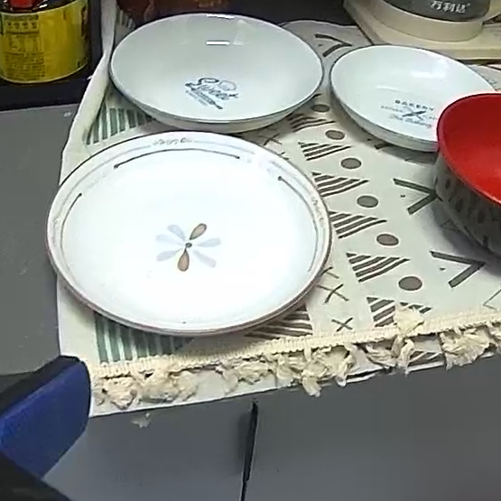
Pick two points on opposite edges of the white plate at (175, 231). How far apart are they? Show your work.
Physical size: about 20.0 cm
Edges: (47, 234), (330, 234)
Size in the image = 330 - 47 = 283 px
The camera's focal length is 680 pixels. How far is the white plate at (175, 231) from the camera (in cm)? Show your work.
Distance from the camera = focal length * physical size / size in the image = 680 * 20.0 / 283 = 48.1 cm
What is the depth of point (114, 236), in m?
0.476
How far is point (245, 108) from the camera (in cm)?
62.8
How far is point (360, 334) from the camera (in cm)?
45.5
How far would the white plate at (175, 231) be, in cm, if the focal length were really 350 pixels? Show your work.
Distance from the camera = focal length * physical size / size in the image = 350 * 20.0 / 283 = 24.7 cm
